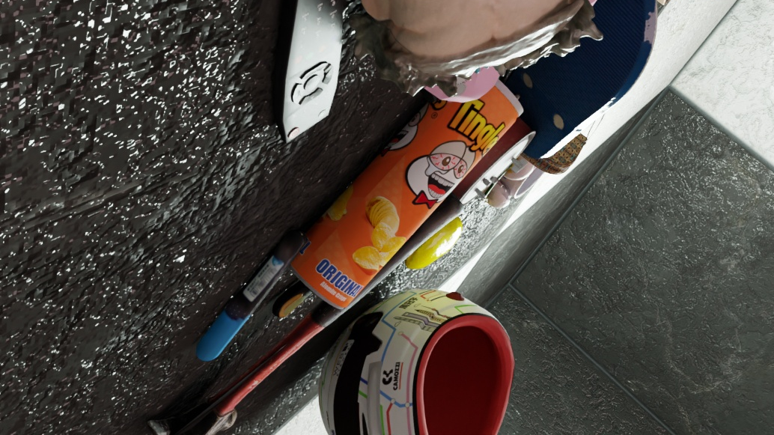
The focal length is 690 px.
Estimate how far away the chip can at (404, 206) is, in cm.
54.3
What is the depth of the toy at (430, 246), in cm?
88.4
